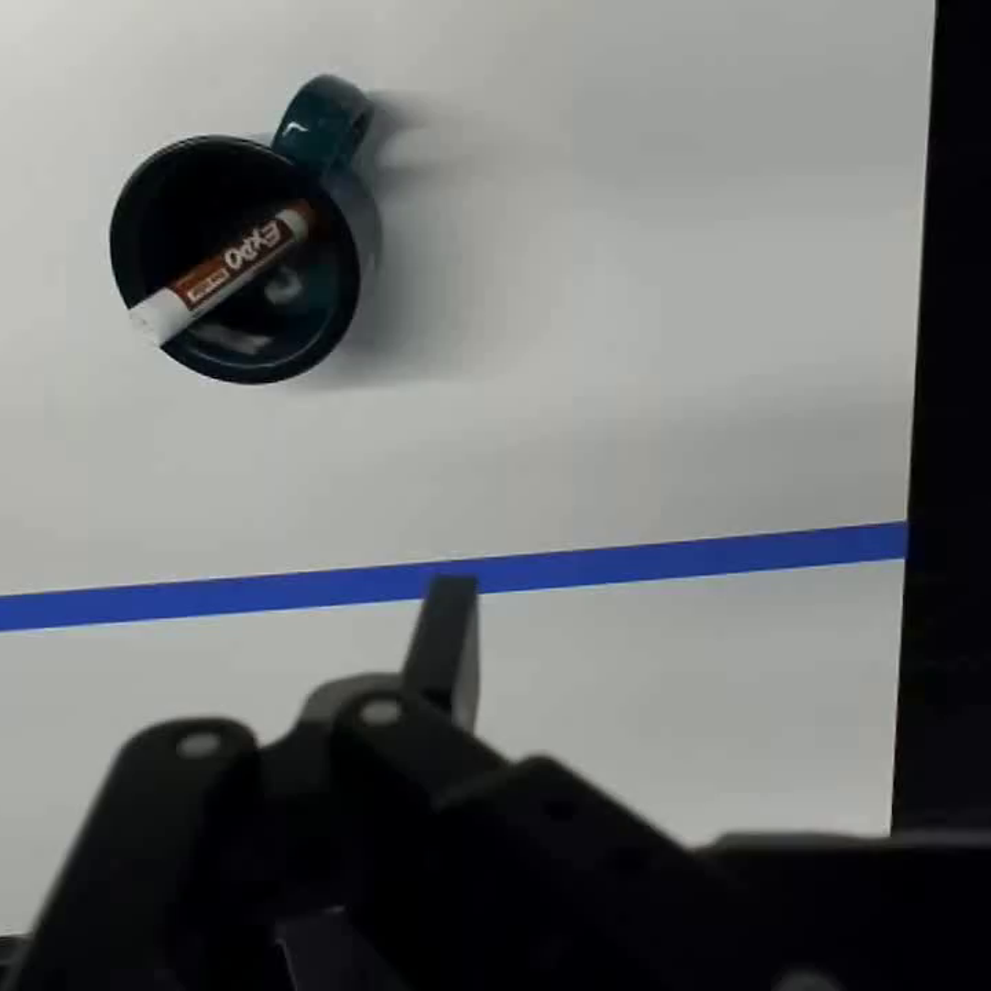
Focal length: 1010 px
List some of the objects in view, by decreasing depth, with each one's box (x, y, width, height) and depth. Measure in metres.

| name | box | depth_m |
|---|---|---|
| dark teal mug | [110, 76, 270, 308] | 0.458 |
| brown expo marker | [129, 200, 185, 144] | 0.419 |

